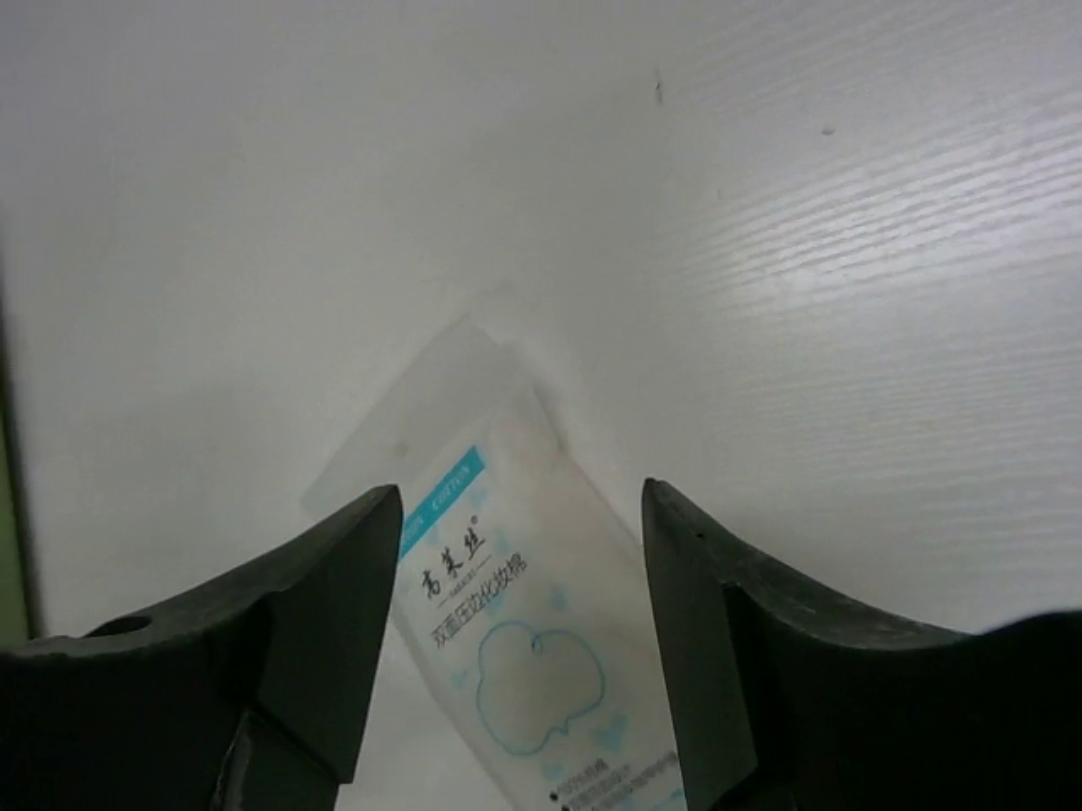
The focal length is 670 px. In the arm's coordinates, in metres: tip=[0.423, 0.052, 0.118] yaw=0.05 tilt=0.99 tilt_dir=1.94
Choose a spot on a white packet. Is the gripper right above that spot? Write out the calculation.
White packet: at (572, 713)
Where the gripper would land: (636, 477)
Error right in the image ≈ -0.013 m
Error up in the image ≈ -0.070 m
Image right, in the arm's axes = (cos(yaw), sin(yaw)) = (cos(0.05), sin(0.05)) = (0.999, 0.050)
Image up, in the arm's axes = (-sin(yaw), cos(yaw)) = (-0.050, 0.999)
Move = error right * image right + error up * image up = -0.013 * (0.999, 0.050) + (-0.070) * (-0.050, 0.999) = (-0.009, -0.071) m
New position = tip + move = (0.423, 0.052) + (-0.009, -0.071) = (0.414, -0.019) m
Length of the move = sqrt((-0.009)^2 + (-0.071)^2) = 0.072 m
Lined up (within 0.02 m)? 0.072 >= 0.02, so no
